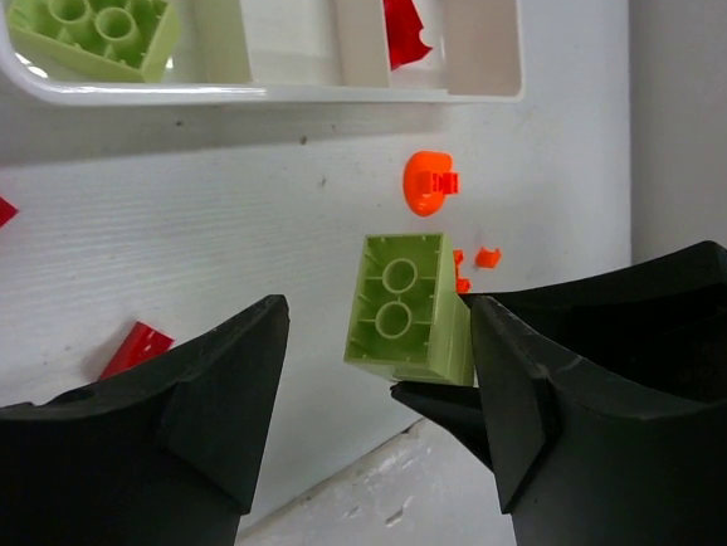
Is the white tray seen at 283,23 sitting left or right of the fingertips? Relative to the end effector, the white tray seen at 283,23 falls on the left.
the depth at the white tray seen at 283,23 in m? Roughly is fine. The white tray seen at 283,23 sits 0.26 metres from the camera.
